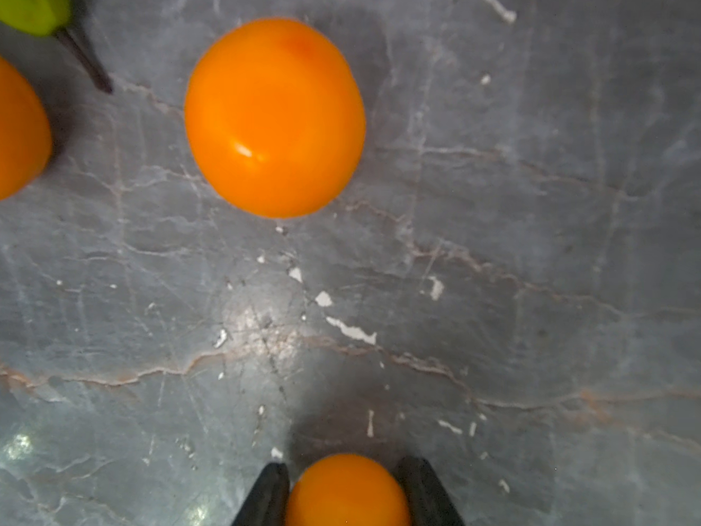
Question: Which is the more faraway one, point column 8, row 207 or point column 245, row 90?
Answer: Point column 8, row 207

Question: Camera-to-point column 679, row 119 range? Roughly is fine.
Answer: 75 mm

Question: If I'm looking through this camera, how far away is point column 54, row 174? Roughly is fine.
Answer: 92 mm

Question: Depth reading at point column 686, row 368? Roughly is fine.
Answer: 83 mm

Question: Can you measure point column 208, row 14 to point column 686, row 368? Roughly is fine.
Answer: 134 mm

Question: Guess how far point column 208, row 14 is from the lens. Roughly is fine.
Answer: 82 mm

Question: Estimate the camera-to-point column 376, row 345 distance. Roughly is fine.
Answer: 91 mm

